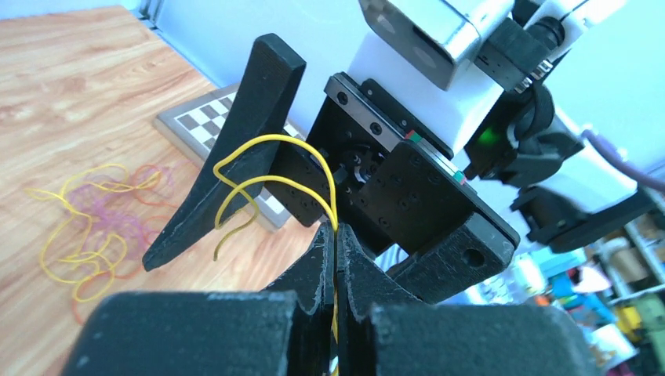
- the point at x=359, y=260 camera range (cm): 10.0
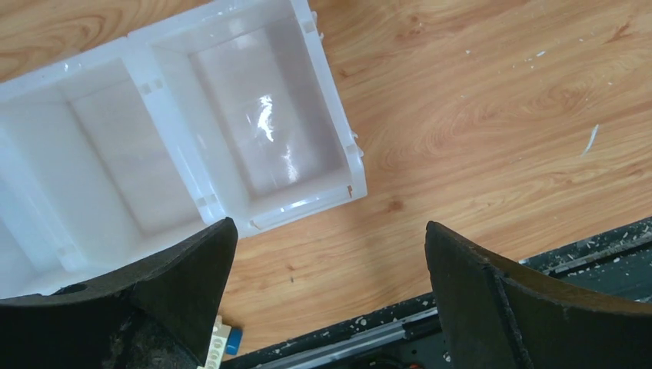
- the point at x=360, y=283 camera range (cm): 37.4
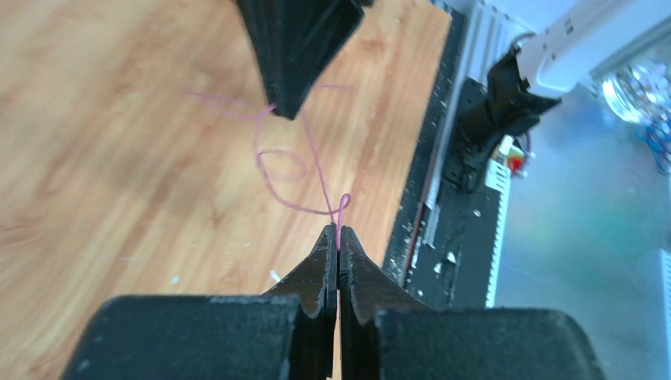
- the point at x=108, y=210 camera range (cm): 34.6
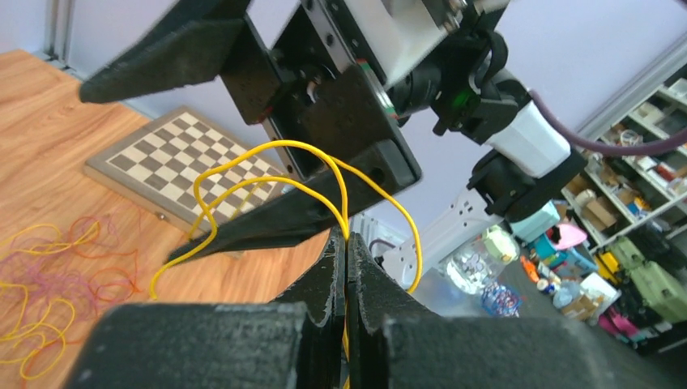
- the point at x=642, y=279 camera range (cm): 339.8
